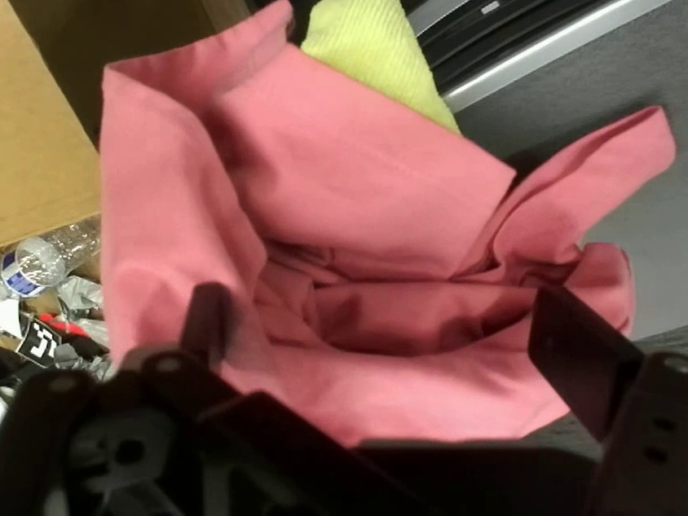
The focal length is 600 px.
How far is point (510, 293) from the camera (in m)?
0.207
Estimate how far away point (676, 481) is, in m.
0.079
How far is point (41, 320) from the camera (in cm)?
80.9
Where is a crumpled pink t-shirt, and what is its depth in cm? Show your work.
Pixel: (370, 190)
Opposite edges: (100, 160), (634, 314)
Size in the image = √((634 - 100)² + (314 - 160)²) = 556 px
Real size ≈ 17.7 cm
Distance from the camera = focal length · real size / size in the image = 600 · 17.7 / 556 = 19.1 cm
